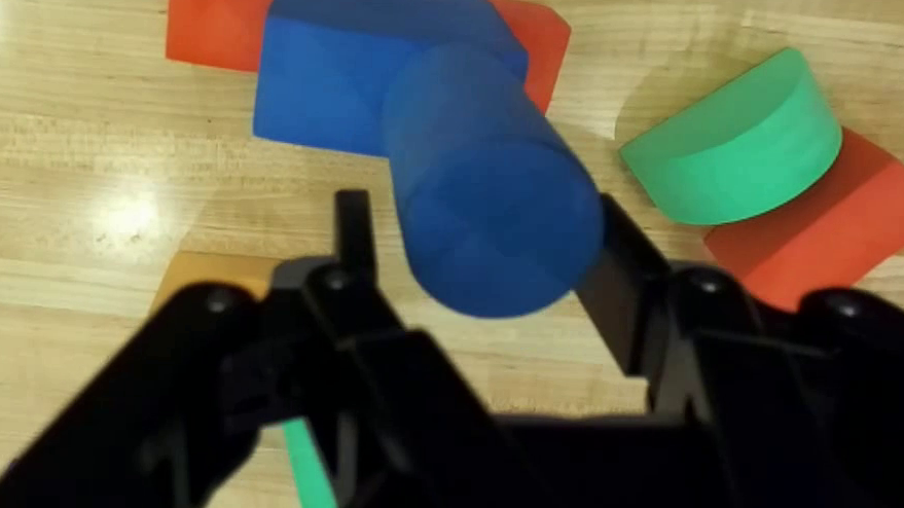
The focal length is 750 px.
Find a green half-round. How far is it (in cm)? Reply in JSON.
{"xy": [744, 149], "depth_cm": 28.9}
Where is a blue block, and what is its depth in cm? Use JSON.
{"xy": [351, 26], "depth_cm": 20.9}
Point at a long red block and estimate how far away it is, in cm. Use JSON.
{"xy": [803, 249], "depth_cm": 30.7}
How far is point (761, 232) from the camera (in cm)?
32.1
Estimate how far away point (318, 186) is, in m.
0.349
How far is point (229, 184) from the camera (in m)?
0.351
